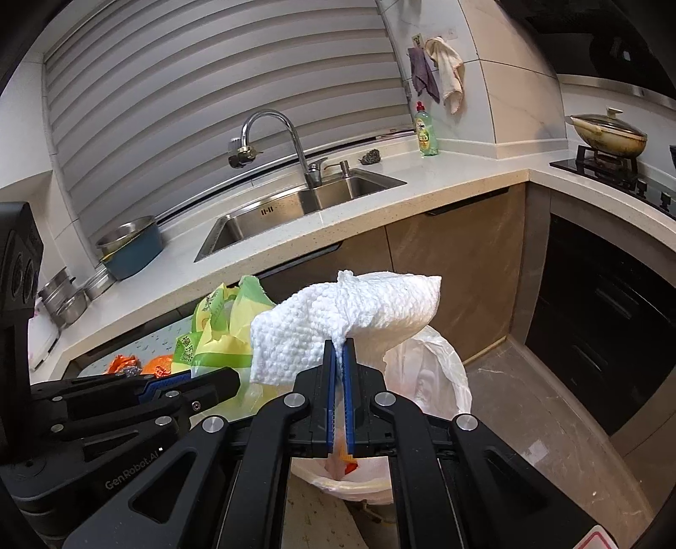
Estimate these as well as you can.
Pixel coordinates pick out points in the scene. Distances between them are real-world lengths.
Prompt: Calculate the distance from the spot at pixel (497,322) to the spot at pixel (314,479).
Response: 37.5 in

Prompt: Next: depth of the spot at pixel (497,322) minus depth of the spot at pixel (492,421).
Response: 5.8 in

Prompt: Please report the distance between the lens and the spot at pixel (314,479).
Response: 7.7 in

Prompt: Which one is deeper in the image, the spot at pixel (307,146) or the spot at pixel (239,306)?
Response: The spot at pixel (307,146)

